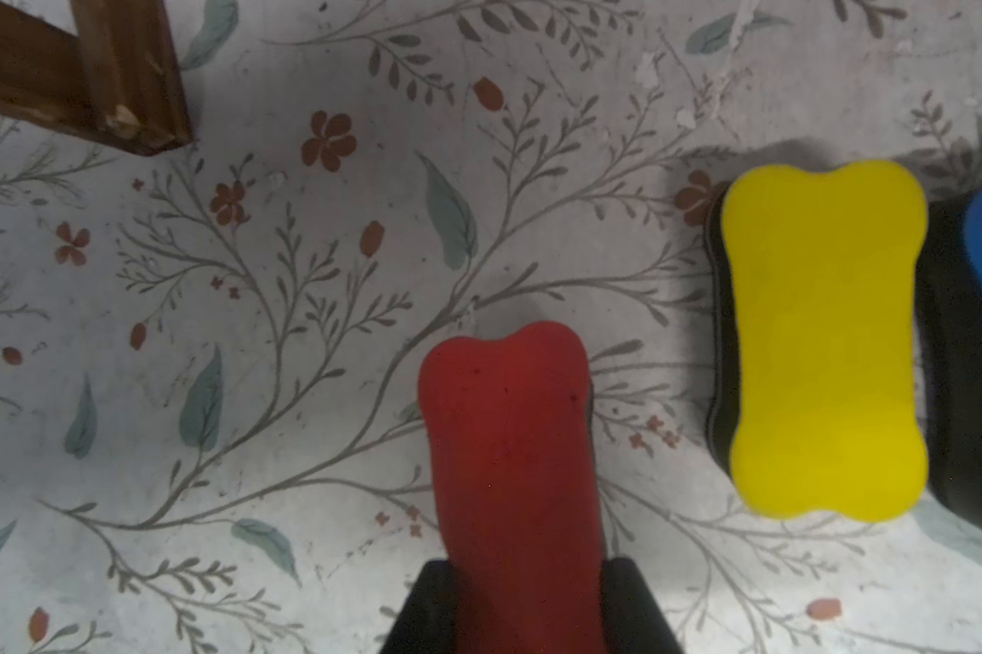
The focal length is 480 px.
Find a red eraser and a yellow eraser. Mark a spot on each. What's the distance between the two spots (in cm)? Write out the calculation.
Red eraser: pixel (497, 516), depth ≈ 8.6 cm
Yellow eraser: pixel (815, 240), depth ≈ 9.7 cm
Gap across the image ≈ 8.0 cm
Depth gap = 9.7 - 8.6 = 1.1 cm
Total distance = √(gap across the image² + depth gap²) = √(8.0² + 1.1²) = 8.1 cm
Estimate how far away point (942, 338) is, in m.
0.099
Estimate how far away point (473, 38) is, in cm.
12.6
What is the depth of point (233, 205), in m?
0.140
